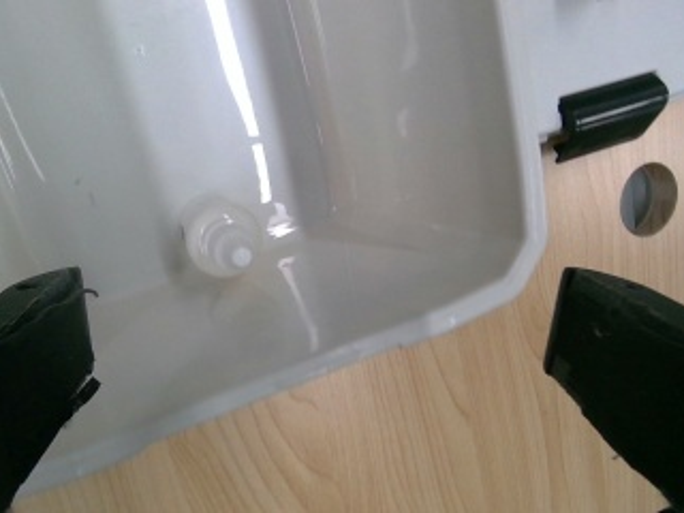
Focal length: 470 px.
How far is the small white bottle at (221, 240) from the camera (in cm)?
23.8
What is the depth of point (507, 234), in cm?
13.9
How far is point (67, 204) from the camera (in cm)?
21.4
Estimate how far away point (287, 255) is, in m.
0.235
